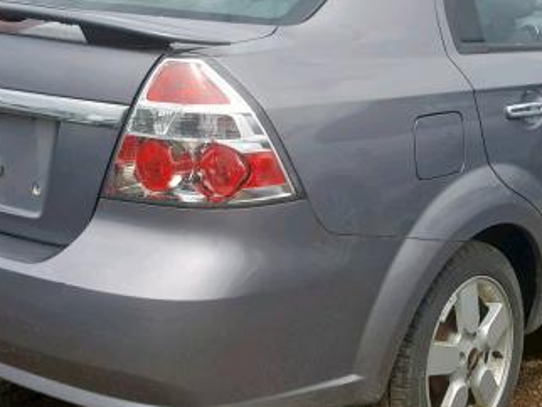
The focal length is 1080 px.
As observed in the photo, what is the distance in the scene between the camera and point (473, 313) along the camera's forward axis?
298cm

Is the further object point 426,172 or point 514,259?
point 514,259

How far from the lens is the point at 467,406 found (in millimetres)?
3046

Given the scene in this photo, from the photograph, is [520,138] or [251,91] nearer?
[251,91]

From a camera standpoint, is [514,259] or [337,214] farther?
[514,259]

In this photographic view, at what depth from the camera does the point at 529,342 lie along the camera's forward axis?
4055 millimetres

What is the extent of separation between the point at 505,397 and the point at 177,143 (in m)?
1.40

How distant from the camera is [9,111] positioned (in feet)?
8.40

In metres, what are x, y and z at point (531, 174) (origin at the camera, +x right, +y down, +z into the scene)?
(0.74, -0.08, 3.03)

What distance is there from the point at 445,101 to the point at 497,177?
0.29 meters

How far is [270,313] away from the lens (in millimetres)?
2387

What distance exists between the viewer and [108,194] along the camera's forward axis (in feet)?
7.89

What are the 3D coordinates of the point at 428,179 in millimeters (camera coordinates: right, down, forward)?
(393, -61, 2676)

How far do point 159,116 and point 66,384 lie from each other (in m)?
0.66

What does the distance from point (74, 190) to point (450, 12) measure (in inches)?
45.1

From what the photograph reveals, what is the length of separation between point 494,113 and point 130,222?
1079 millimetres

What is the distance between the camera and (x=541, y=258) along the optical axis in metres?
3.18

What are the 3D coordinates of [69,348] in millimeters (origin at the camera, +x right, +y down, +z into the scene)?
(-443, 320, 2419)

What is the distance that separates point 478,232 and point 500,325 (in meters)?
0.37

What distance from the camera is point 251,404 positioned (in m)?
2.47

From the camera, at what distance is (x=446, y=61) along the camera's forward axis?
2814 mm
